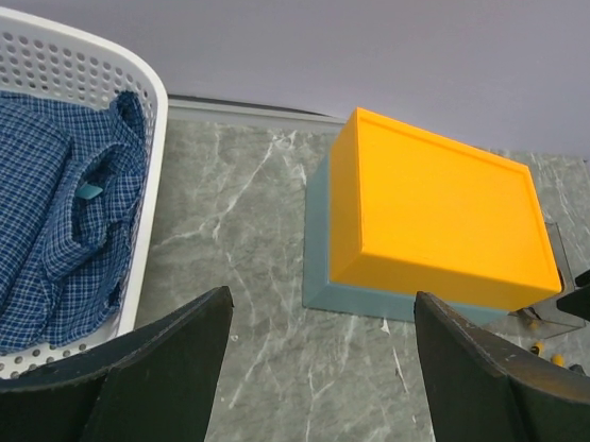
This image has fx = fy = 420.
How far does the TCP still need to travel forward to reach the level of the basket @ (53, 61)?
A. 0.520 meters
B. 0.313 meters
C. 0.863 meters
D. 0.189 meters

B.

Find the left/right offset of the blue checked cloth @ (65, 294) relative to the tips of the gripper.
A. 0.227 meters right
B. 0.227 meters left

B.

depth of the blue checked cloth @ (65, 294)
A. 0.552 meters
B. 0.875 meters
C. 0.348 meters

C.

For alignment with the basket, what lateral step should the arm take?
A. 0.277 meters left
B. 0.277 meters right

A.

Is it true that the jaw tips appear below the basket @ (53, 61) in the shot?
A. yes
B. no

A.

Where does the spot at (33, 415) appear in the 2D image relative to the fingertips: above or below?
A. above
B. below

B.

